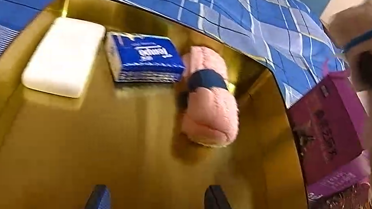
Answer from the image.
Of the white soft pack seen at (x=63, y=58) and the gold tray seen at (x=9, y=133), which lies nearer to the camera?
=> the gold tray
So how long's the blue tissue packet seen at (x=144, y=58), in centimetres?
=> 7.7 cm
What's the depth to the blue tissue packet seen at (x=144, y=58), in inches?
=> 9.2 in
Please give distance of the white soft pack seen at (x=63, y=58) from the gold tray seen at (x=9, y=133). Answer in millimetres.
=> 87 mm
